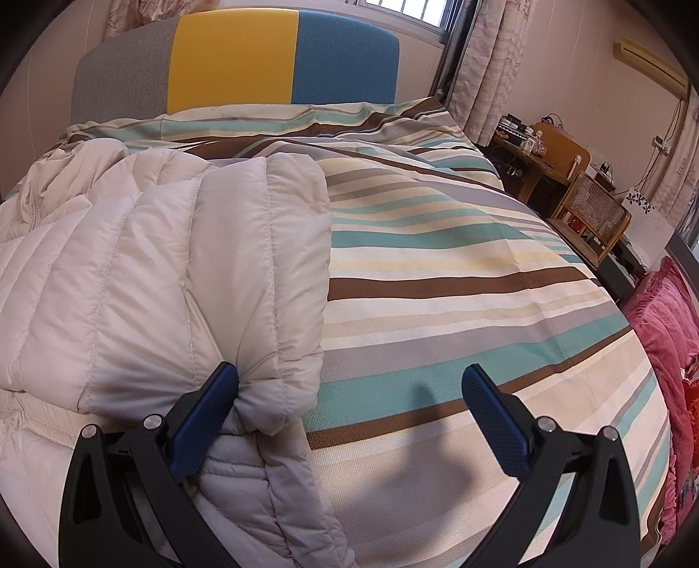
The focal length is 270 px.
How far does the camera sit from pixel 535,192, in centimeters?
I'd estimate 126.7 cm.
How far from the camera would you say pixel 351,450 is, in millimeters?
I'd say 105 mm.
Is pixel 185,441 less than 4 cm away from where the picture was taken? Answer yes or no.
no
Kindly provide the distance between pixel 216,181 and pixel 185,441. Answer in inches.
Best guess: 5.5 in.
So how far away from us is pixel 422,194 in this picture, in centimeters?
Close to 22.8 cm.
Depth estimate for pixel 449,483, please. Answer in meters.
0.098 m, roughly.
